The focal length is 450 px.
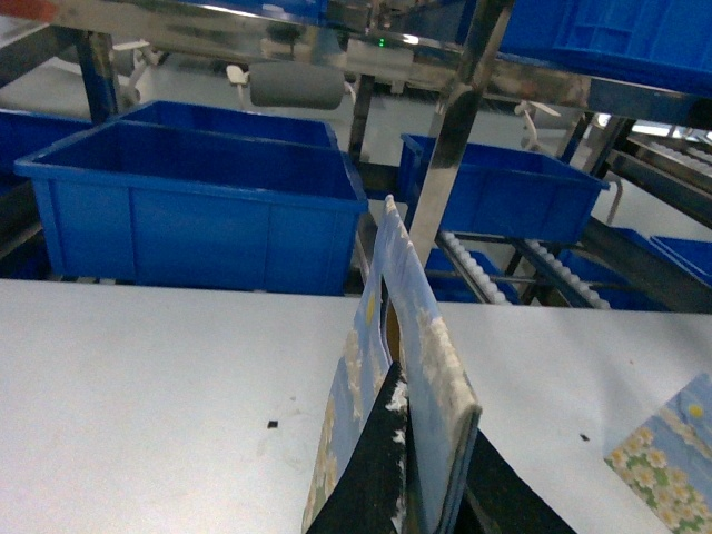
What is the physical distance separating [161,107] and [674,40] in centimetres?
102.5

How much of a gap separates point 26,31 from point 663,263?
1343 mm

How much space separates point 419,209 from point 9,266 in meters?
0.66

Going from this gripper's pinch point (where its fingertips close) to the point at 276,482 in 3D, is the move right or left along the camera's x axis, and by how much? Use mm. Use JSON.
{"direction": "left", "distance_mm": 99}

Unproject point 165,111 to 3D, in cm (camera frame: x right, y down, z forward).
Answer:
(-49.4, -40.4, 107.6)

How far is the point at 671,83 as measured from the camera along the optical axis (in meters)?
0.52

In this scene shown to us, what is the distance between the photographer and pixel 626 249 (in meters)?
1.08

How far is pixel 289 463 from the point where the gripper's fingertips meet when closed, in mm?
396

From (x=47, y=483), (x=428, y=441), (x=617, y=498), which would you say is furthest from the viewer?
(x=617, y=498)

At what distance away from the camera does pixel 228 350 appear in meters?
0.54

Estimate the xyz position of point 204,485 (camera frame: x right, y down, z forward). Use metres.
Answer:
(-0.155, 0.195, 0.419)

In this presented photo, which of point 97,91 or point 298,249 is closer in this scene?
point 298,249

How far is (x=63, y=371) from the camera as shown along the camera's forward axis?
1.587ft

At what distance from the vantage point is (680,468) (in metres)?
0.47

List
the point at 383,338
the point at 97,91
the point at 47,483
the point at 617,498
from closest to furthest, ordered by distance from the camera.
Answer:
the point at 383,338 → the point at 47,483 → the point at 617,498 → the point at 97,91

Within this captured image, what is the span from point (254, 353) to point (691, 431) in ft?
1.58

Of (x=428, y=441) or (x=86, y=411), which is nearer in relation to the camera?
(x=428, y=441)

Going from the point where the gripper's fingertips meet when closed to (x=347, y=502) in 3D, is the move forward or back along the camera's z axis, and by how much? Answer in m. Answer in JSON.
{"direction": "back", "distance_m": 0.038}

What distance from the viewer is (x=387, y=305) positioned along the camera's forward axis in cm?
13.6

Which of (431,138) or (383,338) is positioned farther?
(431,138)

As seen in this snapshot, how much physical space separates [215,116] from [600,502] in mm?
1094

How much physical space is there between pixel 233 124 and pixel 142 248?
0.59 metres

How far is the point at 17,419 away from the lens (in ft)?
1.42

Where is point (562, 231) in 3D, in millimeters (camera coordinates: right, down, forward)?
(488, -118, 1134)

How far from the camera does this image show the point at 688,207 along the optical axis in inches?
40.30

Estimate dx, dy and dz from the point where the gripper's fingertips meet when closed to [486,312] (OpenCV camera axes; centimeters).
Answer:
(17.3, 2.9, 59.6)

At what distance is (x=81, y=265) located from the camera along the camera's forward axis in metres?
0.64
